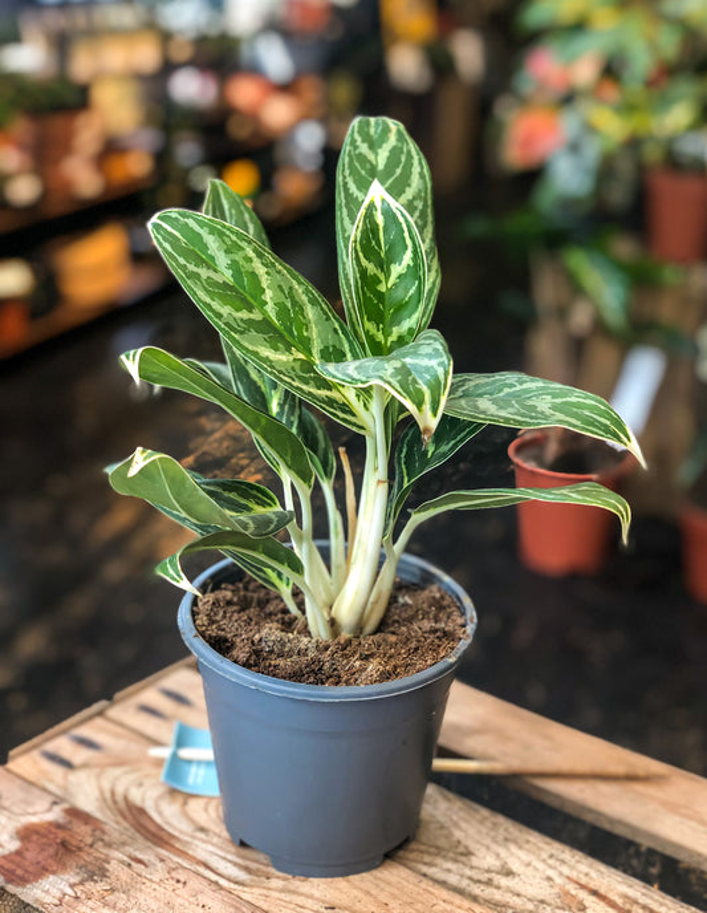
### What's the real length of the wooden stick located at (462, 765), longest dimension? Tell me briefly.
Probably 11.2 in.

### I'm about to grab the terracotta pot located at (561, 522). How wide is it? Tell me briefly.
Roughly 5.0 in.

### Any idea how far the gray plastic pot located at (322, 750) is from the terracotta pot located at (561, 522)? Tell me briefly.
Somewhere around 28.0 in.

